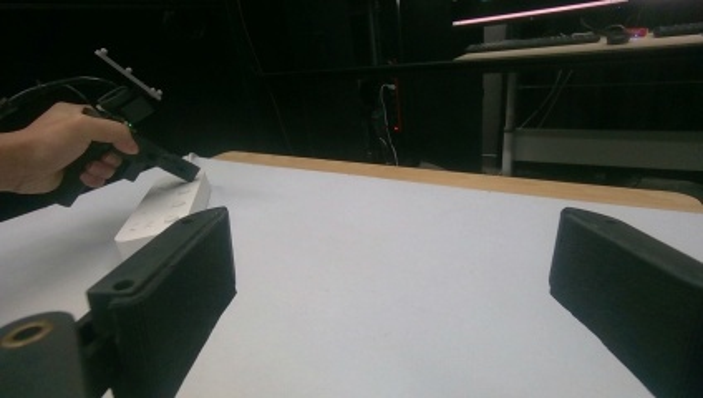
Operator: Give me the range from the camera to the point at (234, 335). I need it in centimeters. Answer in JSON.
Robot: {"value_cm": 26.0}
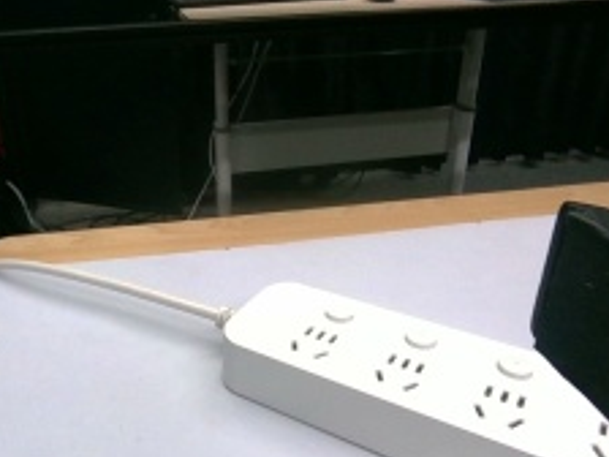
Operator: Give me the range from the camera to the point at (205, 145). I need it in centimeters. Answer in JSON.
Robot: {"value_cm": 218.6}
